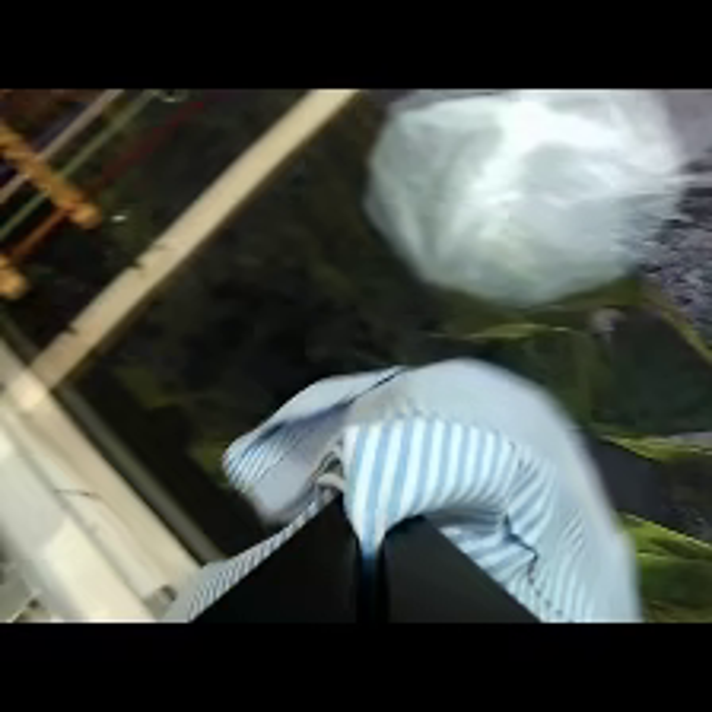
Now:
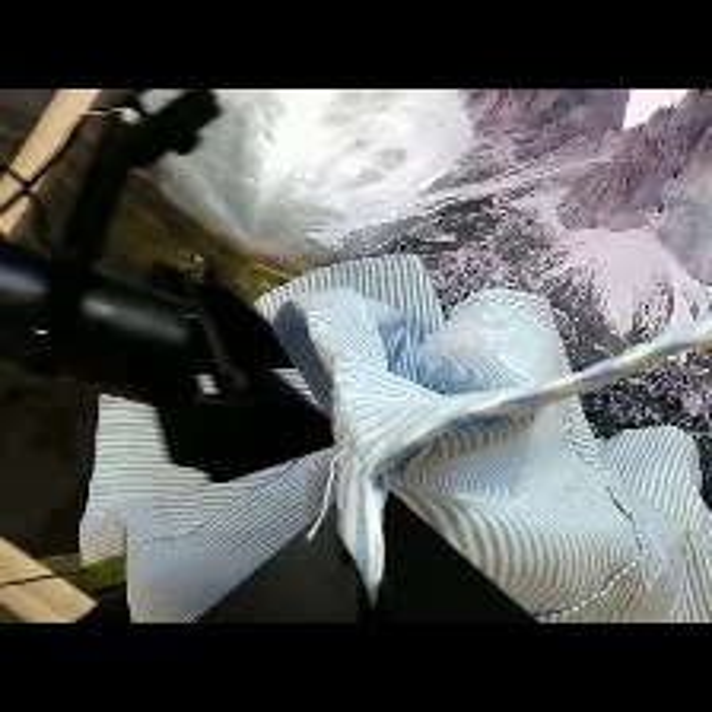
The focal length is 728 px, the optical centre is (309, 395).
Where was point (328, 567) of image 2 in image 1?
on the gripper
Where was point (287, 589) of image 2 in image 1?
on the gripper
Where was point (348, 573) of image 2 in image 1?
on the gripper
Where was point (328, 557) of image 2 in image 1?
on the gripper
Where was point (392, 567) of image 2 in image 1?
on the gripper
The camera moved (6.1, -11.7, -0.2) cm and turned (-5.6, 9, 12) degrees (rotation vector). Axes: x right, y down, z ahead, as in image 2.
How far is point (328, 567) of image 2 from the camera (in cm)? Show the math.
Match in image 1: it moves with the camera, so can't triangulate
Depth by eye ≈ 12.1 cm
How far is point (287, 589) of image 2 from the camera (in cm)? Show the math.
Match in image 1: it moves with the camera, so can't triangulate
Depth by eye ≈ 11.2 cm
